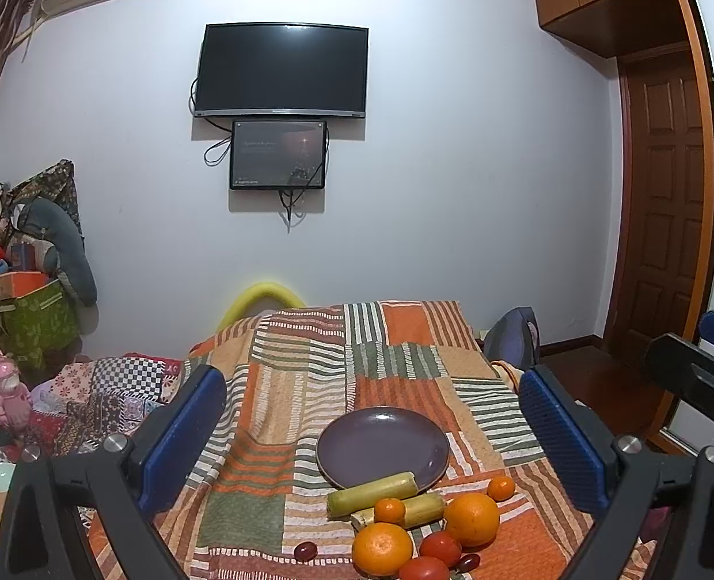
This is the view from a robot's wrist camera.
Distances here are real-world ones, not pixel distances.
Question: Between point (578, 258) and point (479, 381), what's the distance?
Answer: 1.67 metres

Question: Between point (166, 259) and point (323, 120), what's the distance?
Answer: 0.91 metres

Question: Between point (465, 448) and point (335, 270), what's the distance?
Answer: 1.18 metres

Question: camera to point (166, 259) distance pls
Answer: 1.41 metres

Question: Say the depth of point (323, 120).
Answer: 1.35 metres

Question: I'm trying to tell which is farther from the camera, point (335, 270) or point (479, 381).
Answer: point (335, 270)

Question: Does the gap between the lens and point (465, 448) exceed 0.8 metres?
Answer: nope

